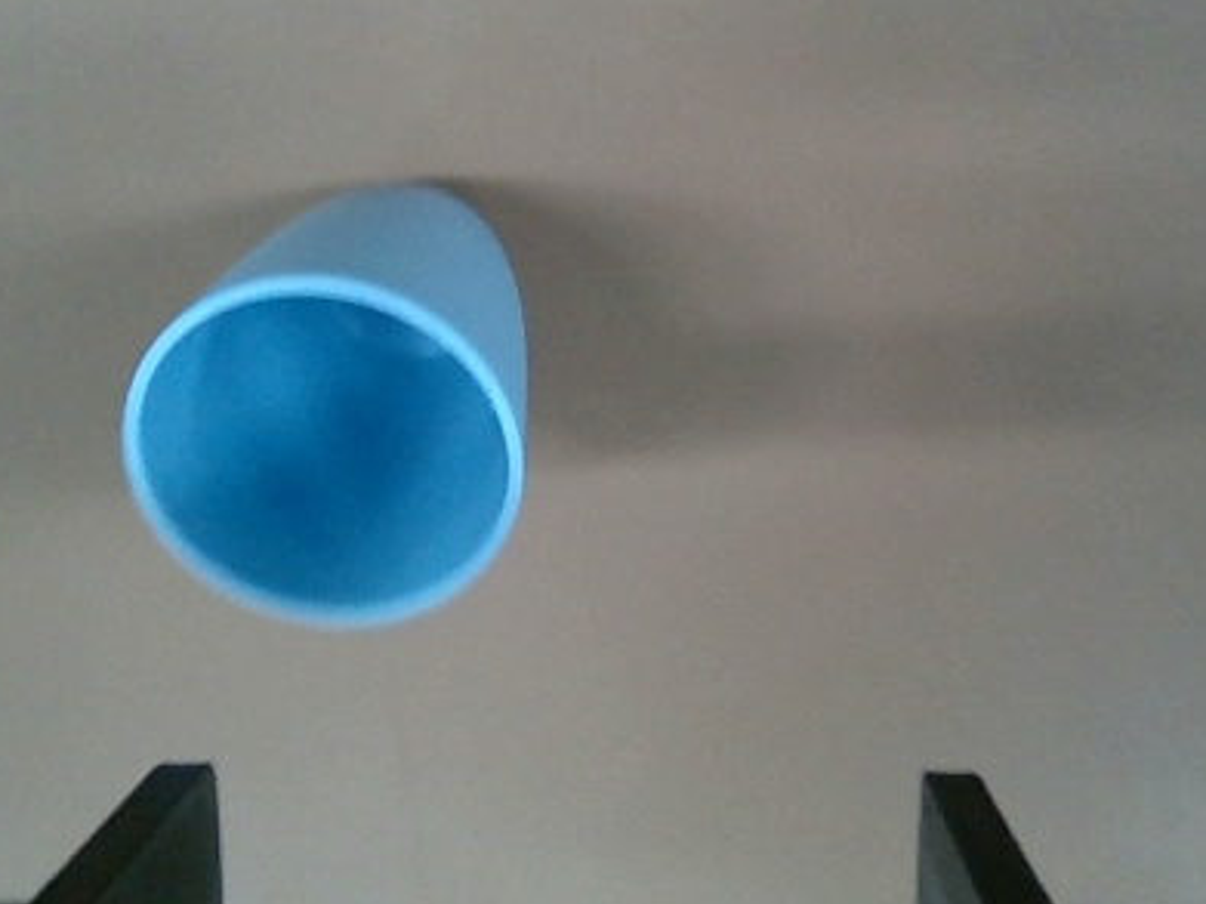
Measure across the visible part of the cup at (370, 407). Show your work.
Actual size ≈ 7.8 cm
Edge pixels: (124, 407), (525, 407)
Apparent size = 525 − 124 = 401 px
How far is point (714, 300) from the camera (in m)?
0.333
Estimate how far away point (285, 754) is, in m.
0.405
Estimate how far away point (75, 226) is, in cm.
32.3
